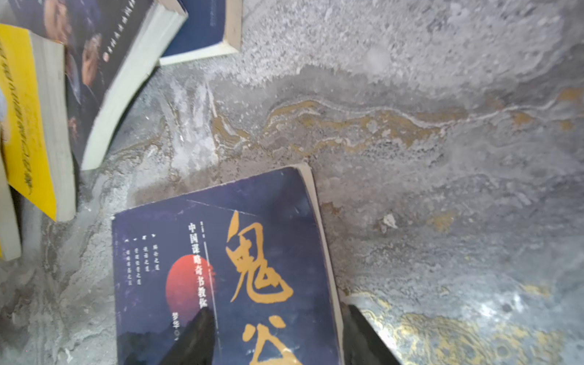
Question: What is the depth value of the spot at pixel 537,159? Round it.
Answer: I'd estimate 4 inches.

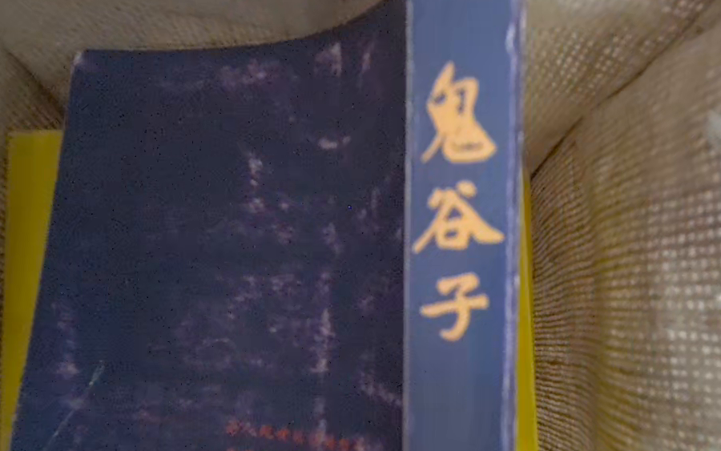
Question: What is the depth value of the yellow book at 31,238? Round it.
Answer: I'd estimate 6 inches.

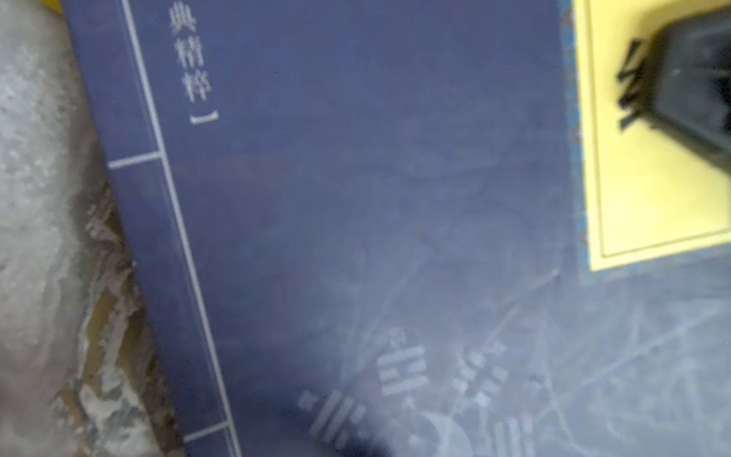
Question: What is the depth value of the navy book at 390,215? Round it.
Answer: I'd estimate 3 inches.

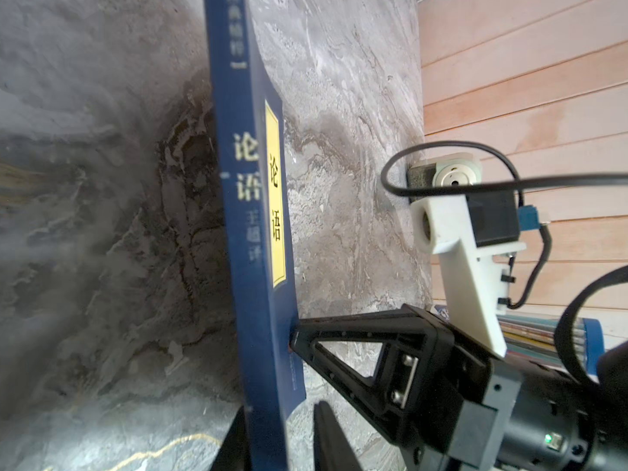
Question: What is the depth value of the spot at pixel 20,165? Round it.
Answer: I'd estimate 3 inches.

